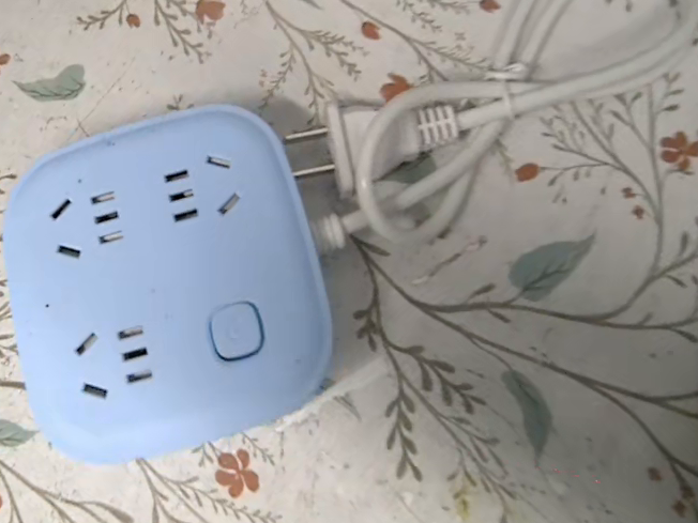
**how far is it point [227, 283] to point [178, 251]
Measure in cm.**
1.8

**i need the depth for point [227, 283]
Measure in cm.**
22.1

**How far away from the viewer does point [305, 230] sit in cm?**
22.7

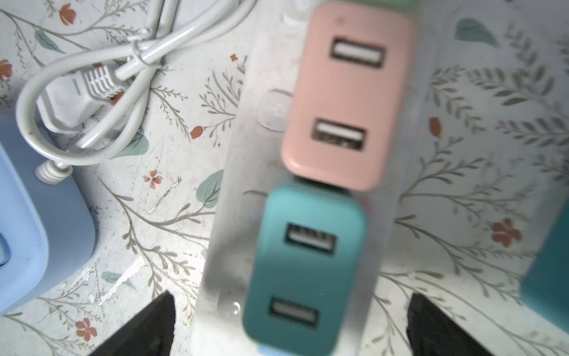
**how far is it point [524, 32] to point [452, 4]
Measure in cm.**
3.8

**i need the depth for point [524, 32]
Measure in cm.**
11.3

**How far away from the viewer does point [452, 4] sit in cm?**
11.6

